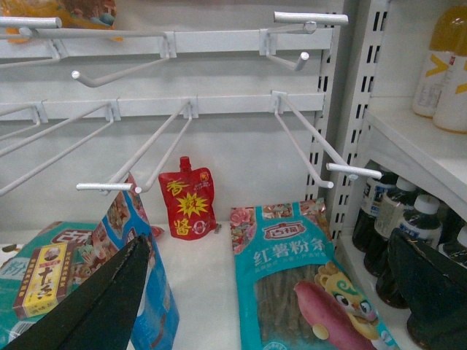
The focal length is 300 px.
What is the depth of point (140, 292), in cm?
9.2
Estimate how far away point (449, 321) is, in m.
0.08
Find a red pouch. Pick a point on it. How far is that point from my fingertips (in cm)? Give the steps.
Where the fingertips would meet: at (265, 249), depth ≈ 10.0 cm
Red pouch: at (187, 189), depth ≈ 54.6 cm
Forward = object depth - fingertip depth = 54.6 - 10.0 = 44.6 cm
Right of the fingertips ≈ -10.6 cm
Down from the fingertips ≈ -1.1 cm
Total distance = √(forward² + right² + down²) = √(44.6² + (-10.6)² + (-1.1)²) = 45.9 cm
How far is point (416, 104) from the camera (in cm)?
49.3
